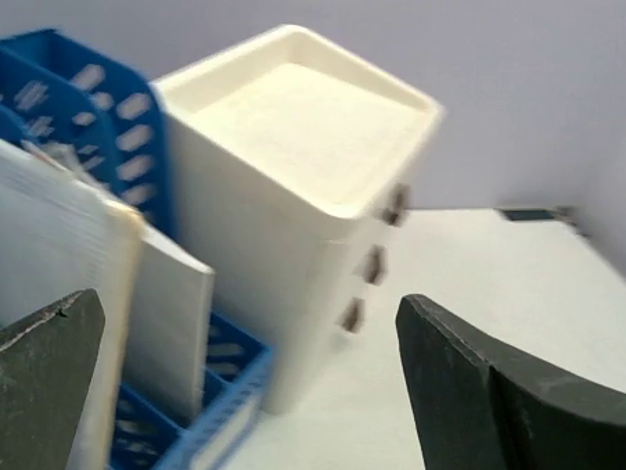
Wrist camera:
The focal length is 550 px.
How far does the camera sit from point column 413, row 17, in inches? Its depth is about 27.1 in.
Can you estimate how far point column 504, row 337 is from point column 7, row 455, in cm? 68.0 cm or so.
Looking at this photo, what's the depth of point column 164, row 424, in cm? About 37.4 cm from the camera.
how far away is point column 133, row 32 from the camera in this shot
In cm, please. I'd say 57.9 cm.
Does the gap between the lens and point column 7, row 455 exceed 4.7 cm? yes
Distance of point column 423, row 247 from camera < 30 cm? no
